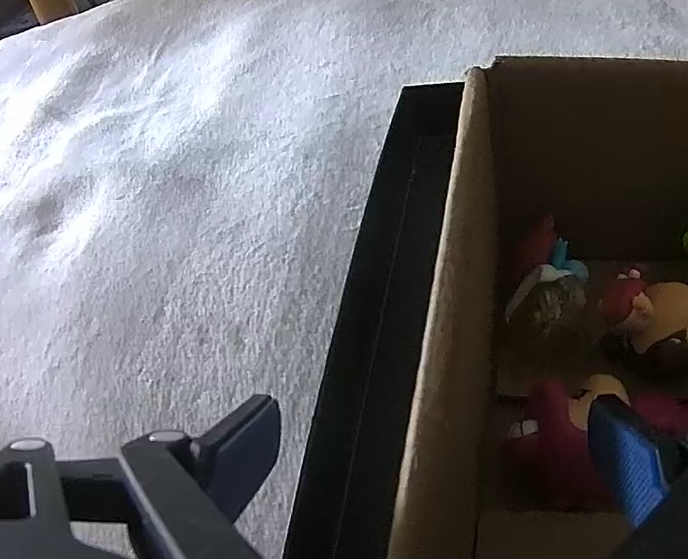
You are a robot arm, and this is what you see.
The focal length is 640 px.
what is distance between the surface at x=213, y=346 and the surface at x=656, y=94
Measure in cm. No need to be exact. They're about 21 centimetres apart.
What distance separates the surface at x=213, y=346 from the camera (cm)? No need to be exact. It's roughly 29 centimetres from the lens.
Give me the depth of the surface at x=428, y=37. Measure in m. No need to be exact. Maybe 0.46 metres.
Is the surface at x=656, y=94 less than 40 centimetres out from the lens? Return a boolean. True
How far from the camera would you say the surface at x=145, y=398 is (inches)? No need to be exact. That's 11 inches.
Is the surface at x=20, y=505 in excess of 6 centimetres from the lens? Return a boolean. True
